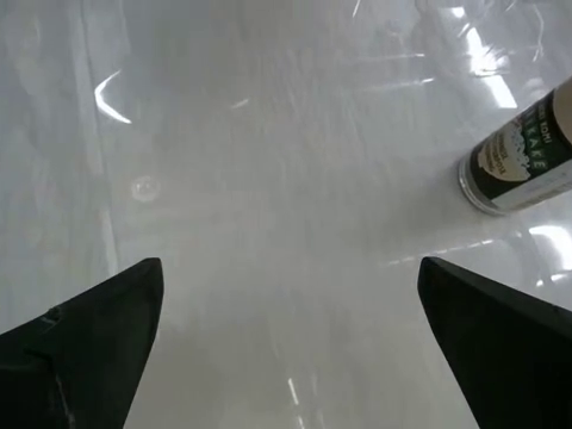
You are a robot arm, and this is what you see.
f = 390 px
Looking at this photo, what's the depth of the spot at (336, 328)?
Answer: 24.0 cm
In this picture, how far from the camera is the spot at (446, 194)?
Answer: 29.0 cm
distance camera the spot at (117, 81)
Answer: 26.0 cm
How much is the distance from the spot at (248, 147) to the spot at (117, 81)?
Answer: 10.1 cm
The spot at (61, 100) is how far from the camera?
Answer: 24.6 cm
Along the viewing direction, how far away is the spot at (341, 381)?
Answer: 23.1 cm
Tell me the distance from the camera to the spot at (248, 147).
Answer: 26.6 cm
